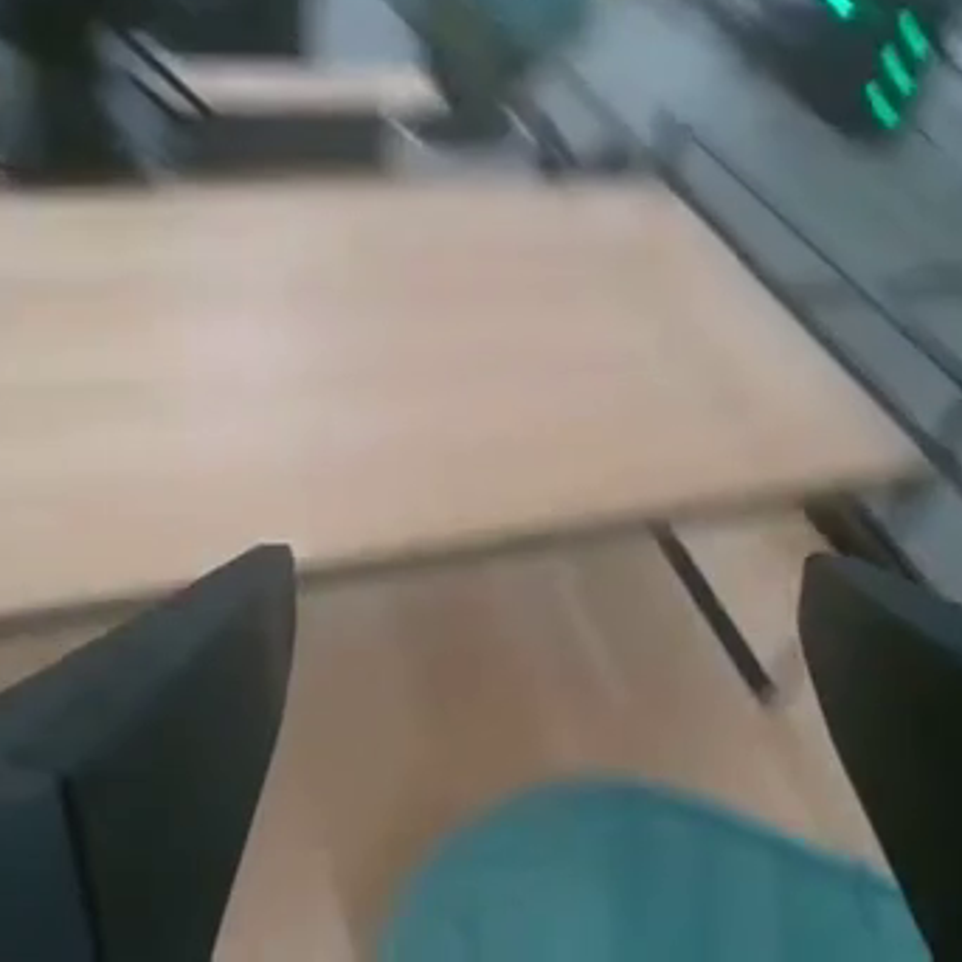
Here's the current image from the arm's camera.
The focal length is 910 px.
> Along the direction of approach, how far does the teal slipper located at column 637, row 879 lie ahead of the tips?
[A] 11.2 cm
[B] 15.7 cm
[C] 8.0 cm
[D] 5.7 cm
[B]
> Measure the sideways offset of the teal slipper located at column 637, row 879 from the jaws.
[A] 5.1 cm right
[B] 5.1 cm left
[A]
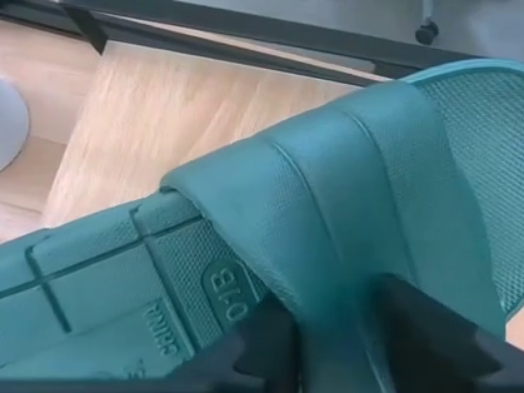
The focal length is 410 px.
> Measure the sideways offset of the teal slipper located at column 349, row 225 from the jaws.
0.2 cm left
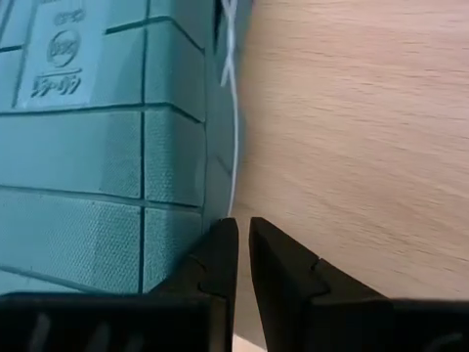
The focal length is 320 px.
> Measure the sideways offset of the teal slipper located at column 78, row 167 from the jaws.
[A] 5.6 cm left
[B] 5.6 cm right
[A]
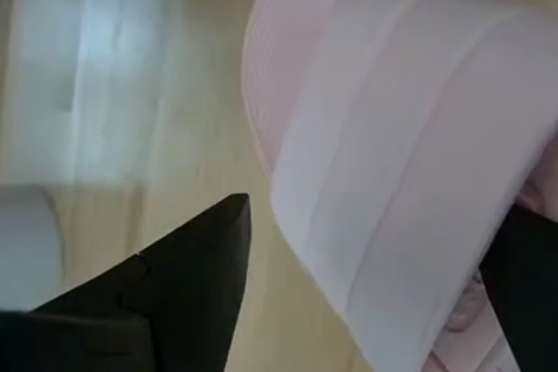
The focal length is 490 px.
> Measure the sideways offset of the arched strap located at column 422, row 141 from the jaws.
1.4 cm right
